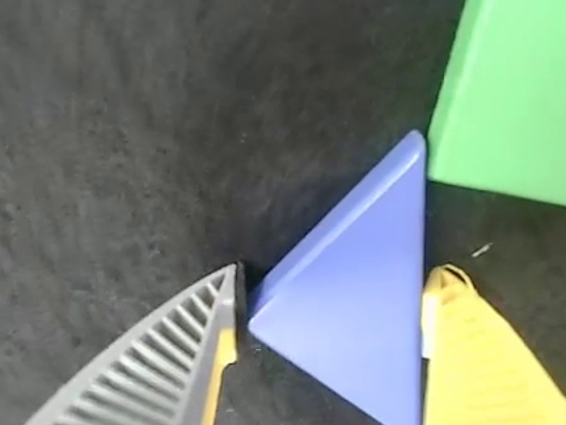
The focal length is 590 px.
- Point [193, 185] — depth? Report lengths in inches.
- Point [193, 185] has a depth from the camera of 4.1 inches.
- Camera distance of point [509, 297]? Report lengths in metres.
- The estimated depth of point [509, 297] from the camera is 0.115 metres.
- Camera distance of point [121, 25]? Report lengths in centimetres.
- The camera is separated from point [121, 25] by 9.1 centimetres.
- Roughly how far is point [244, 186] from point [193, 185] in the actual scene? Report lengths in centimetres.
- distance from point [244, 186] to point [193, 185] is roughly 0.9 centimetres
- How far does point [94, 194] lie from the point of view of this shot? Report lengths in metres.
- Seen from the camera, point [94, 194] lies at a depth of 0.103 metres.
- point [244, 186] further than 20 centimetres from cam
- No
